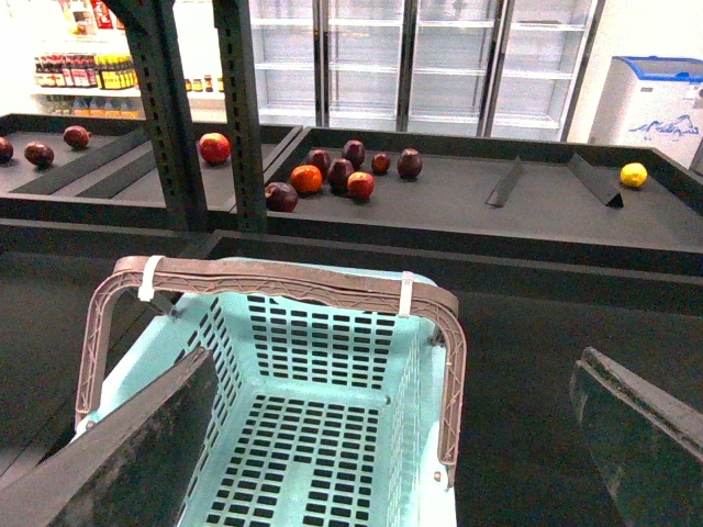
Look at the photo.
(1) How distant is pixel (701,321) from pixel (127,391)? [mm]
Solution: Best guess: 907 millimetres.
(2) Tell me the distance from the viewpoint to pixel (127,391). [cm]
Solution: It's about 37.8 centimetres away.
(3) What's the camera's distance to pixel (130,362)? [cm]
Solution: The camera is 39.1 centimetres from pixel (130,362).
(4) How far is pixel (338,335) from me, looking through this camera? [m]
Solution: Depth: 0.569 metres.
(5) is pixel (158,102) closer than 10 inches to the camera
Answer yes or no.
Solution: no
